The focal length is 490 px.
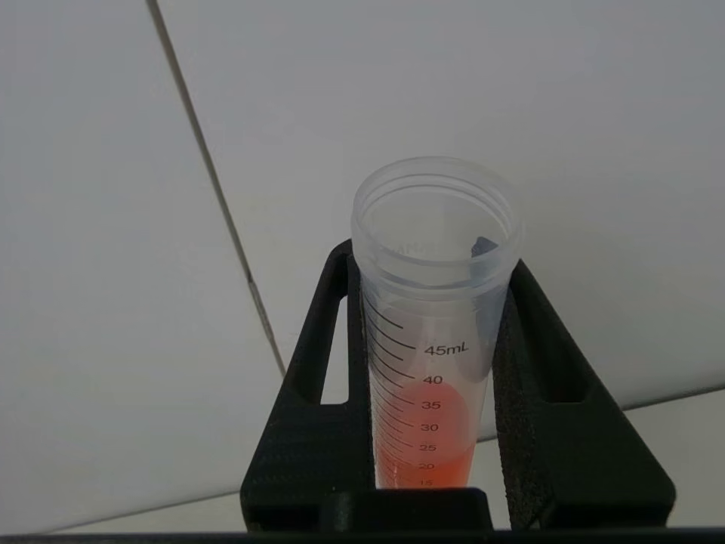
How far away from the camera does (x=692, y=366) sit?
0.416 m

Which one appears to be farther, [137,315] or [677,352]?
[677,352]

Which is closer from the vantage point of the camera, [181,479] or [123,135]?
[123,135]

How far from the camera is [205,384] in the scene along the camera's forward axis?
0.355m

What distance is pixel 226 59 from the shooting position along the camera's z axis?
0.785ft

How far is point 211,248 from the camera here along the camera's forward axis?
0.295 m

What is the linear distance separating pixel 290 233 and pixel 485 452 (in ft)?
0.868

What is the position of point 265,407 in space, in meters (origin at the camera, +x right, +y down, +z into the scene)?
(-0.073, 0.103, 0.374)

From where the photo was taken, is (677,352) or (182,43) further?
(677,352)

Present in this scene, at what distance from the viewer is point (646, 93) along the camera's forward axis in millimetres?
282

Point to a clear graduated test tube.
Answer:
[436, 227]

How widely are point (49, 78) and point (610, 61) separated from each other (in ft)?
0.963

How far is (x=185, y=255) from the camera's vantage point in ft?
0.971

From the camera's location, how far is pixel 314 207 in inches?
11.37

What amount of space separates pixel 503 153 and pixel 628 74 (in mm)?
85

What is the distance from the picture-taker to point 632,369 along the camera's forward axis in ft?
1.334

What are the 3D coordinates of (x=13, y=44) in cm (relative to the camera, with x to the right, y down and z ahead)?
(-15.7, -10.2, 22.5)

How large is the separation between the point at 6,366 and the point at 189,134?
0.210 metres
